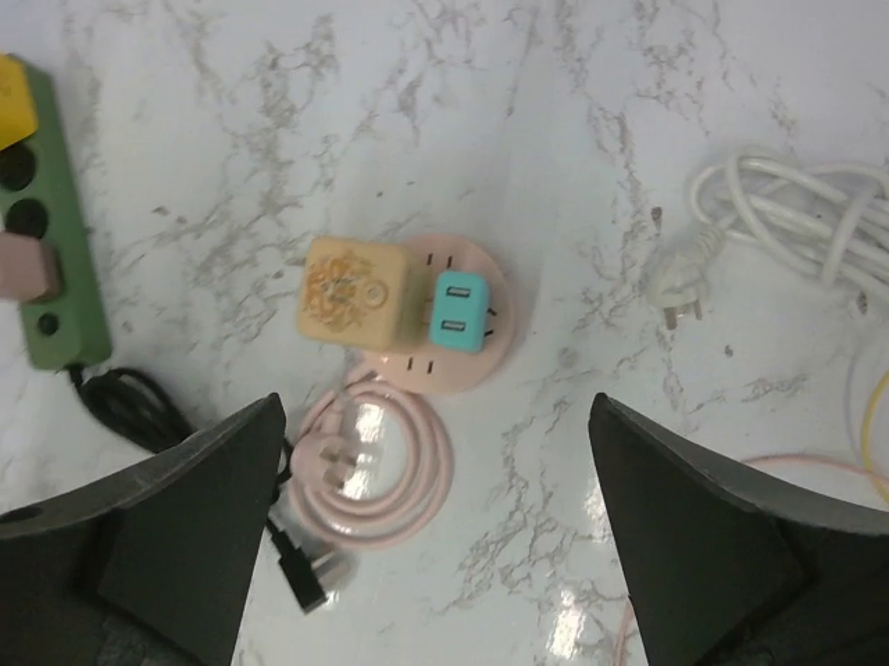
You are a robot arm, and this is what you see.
Q1. Given a maximum jaw aperture of 2 inches, is the teal plug narrow enough to be grasped between the jaws? Write 1 for yes and 0 for no.
A1. 1

Q2. Hey, the place where the cream cube socket near <366, 290> is: how would the round pink socket hub near <439, 371> have to move to get there, in the camera's left/right, up/down and forward/back?
A2. 1.5 inches to the left; 1.8 inches up; 2.1 inches back

Q3. With respect to the round pink socket hub near <439, 371>, what is the relative position of the teal plug near <461, 301> along the camera's left/right, up/down and forward/back axes?
A3. 0.5 inches to the right; 1.6 inches up; 1.9 inches back

